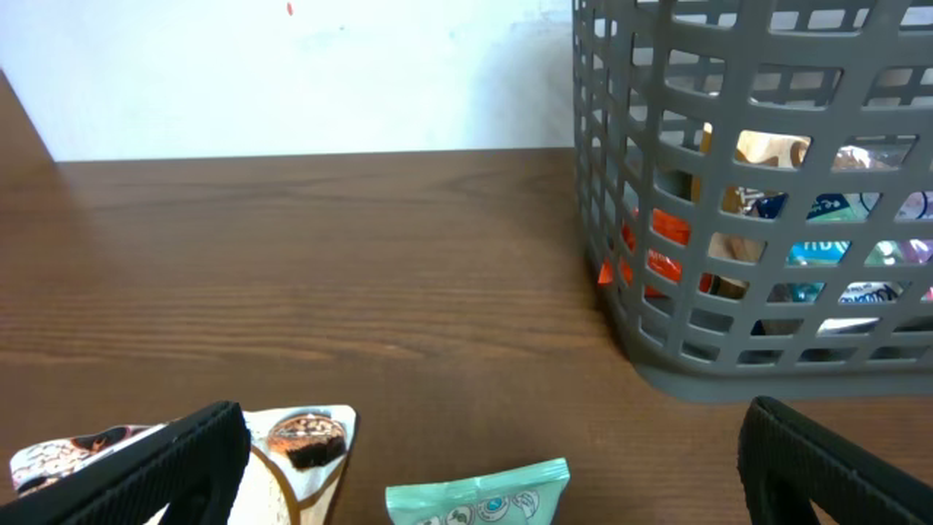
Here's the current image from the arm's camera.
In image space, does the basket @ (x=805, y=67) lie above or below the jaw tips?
above
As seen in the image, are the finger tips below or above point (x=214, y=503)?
above
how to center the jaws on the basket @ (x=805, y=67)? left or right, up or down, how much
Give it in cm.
right by 11.0 / up by 6.2
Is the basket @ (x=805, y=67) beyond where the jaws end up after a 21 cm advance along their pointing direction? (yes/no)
no
